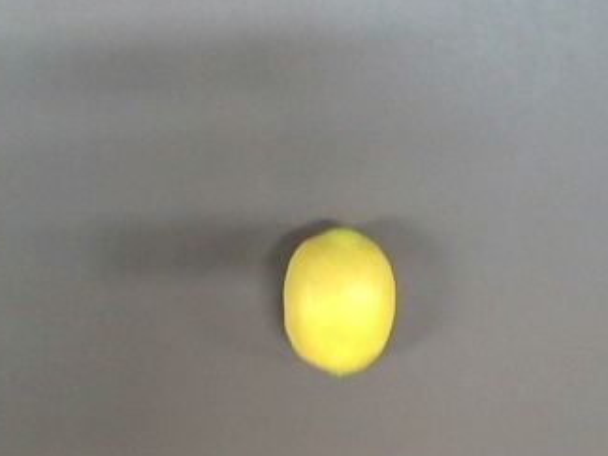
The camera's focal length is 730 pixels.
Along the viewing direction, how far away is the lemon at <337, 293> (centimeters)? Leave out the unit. 38.1
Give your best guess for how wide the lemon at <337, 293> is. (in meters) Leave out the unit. 0.059
